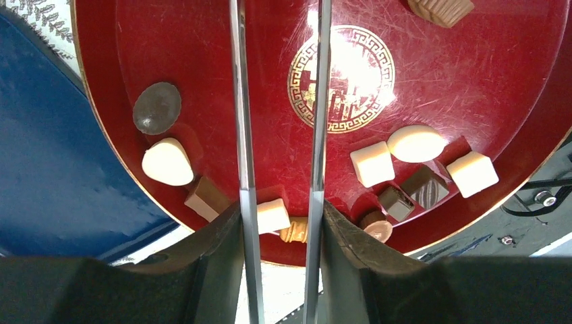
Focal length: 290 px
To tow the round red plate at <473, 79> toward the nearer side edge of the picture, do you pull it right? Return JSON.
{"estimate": "yes"}
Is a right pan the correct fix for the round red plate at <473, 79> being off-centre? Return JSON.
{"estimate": "yes"}
